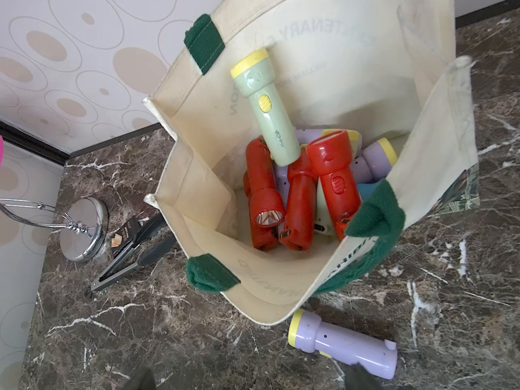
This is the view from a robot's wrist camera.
Operator: To slide the pale green flashlight at (252, 72) toward the lilac flashlight at (340, 343), which way should I push it, right or left, from the camera's view?
Robot: Right
Operator: To increase the gap between the pale green flashlight at (252, 72) and the lilac flashlight at (340, 343) by moving only the pale green flashlight at (252, 72), do I sweep it left or right in the image?
Robot: Left
